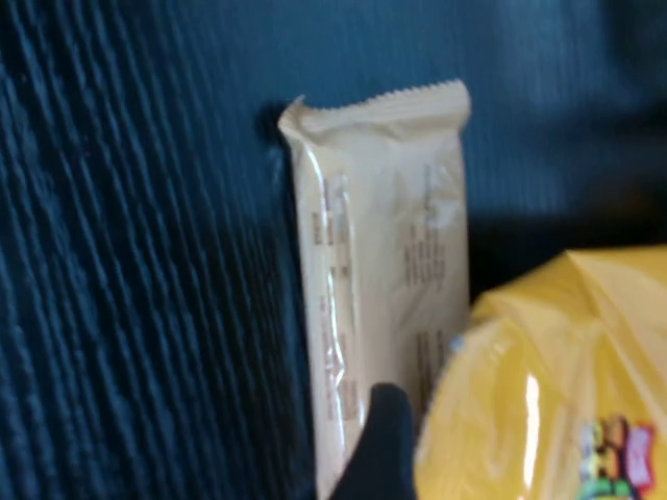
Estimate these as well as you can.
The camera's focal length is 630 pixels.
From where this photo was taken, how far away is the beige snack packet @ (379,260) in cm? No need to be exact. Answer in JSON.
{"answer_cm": 19}
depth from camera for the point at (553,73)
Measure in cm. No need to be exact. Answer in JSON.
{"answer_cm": 23}
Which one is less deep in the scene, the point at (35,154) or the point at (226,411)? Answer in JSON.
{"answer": "point at (35,154)"}
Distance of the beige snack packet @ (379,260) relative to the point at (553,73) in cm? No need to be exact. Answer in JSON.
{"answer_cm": 10}
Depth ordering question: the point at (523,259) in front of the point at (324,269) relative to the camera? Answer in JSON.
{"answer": false}
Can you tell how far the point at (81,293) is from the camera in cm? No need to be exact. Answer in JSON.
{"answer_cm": 17}
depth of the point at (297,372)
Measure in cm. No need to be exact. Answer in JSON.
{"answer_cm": 20}
